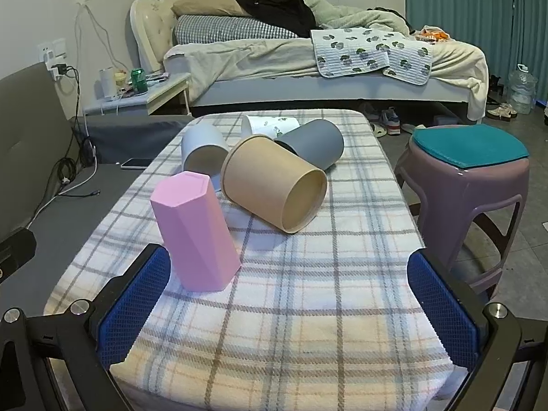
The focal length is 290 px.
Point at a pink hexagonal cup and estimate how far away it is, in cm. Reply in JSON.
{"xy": [195, 231], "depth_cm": 20.7}
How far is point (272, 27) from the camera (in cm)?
154.3
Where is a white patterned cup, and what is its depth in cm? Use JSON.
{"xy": [268, 124], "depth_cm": 42.4}
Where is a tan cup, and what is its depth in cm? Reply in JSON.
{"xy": [274, 187], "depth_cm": 26.9}
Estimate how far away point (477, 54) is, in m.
1.325
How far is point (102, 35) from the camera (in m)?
1.118
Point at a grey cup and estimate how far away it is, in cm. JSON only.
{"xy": [314, 143], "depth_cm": 36.0}
